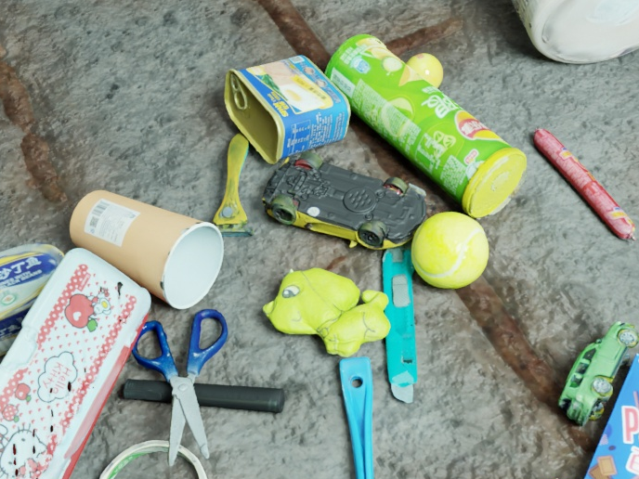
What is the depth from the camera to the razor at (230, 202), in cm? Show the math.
Opposite edges: (235, 134), (238, 235)
Physical size parallel to the image plane ~ 9.6 cm
Apparent size = sqrt((238 - 235)**2 + (235 - 134)**2) = 101 px
Focal length ~ 850 px
Depth = focal length * physical size / apparent size = 850 * 9.6 / 101 = 80.8 cm
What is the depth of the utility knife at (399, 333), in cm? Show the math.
Opposite edges: (397, 247), (402, 401)
Physical size parallel to the image plane ~ 13.0 cm
Apparent size = sqrt((402 - 397)**2 + (401 - 247)**2) = 154 px
Depth = focal length * physical size / apparent size = 850 * 13.0 / 154 = 71.8 cm
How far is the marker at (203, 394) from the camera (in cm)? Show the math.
Opposite edges: (121, 386), (285, 401)
Physical size parallel to the image plane ~ 13.3 cm
Apparent size = sqrt((285 - 121)**2 + (401 - 386)**2) = 165 px
Depth = focal length * physical size / apparent size = 850 * 13.3 / 165 = 68.5 cm
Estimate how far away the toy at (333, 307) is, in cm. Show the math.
Opposite edges: (278, 290), (387, 335)
Physical size parallel to the image plane ~ 9.9 cm
Apparent size = sqrt((387 - 278)**2 + (335 - 290)**2) = 118 px
Depth = focal length * physical size / apparent size = 850 * 9.9 / 118 = 71.3 cm
